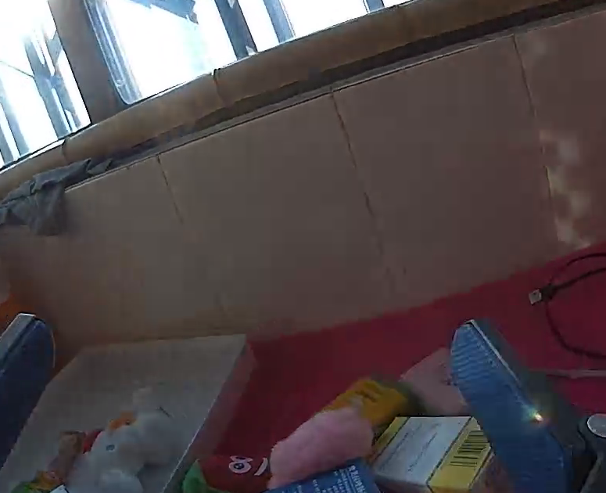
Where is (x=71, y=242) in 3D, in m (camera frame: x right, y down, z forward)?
(-0.285, -0.001, 0.550)

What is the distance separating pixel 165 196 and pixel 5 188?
250mm

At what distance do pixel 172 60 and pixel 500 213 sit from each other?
1.532ft

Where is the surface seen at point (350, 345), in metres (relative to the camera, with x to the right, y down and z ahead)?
(0.052, 0.107, 0.512)

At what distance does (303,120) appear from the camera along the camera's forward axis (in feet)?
1.543

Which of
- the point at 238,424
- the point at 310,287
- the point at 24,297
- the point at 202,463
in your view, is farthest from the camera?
the point at 24,297

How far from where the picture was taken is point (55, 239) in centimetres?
55.1

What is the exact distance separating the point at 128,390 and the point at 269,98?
382 mm

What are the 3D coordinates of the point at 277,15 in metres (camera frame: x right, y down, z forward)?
(-0.031, -0.326, 0.629)

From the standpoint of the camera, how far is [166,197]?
515 millimetres

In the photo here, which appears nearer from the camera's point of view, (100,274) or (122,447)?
(122,447)

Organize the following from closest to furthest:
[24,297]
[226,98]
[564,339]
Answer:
1. [564,339]
2. [226,98]
3. [24,297]

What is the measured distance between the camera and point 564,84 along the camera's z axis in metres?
0.430

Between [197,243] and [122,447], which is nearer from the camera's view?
[122,447]

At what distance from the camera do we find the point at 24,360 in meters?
0.087

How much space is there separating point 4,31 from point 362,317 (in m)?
0.716

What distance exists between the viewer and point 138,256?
54.7cm

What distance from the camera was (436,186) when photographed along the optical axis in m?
0.484

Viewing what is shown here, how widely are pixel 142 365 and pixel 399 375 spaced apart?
32.2 centimetres

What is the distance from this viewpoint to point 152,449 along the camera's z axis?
0.395m

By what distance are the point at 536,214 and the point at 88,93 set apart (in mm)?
599

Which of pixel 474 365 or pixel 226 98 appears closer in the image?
pixel 474 365

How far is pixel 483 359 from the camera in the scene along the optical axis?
0.321 feet
